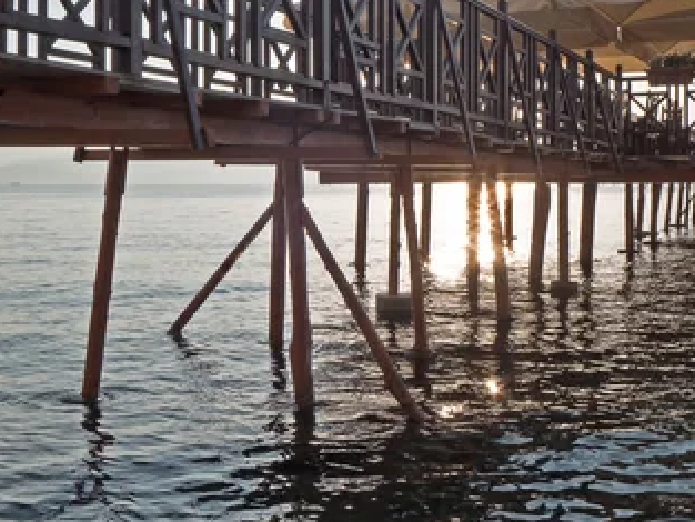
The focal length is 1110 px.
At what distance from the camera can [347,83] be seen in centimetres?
951

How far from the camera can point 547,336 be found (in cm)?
1590

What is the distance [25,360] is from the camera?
15.3 metres

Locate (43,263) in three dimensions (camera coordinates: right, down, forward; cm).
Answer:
(-962, 6, 3498)

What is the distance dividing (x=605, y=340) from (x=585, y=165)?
133 inches

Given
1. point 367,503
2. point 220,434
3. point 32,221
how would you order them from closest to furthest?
1. point 367,503
2. point 220,434
3. point 32,221

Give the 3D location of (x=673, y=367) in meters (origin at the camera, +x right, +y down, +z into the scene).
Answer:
(3.94, 1.28, 13.46)

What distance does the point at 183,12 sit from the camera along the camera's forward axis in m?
6.59

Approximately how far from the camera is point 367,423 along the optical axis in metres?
10.5

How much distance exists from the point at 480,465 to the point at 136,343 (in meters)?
8.80

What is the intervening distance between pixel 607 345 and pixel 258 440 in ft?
22.2

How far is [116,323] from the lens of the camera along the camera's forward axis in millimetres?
19295

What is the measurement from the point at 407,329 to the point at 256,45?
947 centimetres

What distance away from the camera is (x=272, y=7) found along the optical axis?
7482 mm

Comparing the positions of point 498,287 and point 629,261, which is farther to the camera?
point 629,261

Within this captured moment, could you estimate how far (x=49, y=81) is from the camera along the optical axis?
5953 millimetres

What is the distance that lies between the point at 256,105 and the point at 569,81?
982cm

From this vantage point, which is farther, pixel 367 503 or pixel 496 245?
pixel 496 245

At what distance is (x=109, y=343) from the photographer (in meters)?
16.7

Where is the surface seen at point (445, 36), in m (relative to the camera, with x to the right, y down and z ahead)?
(0.97, -2.22, 10.89)

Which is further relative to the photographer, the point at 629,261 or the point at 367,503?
the point at 629,261

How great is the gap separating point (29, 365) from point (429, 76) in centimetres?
720

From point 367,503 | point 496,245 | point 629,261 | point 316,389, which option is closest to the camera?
point 367,503
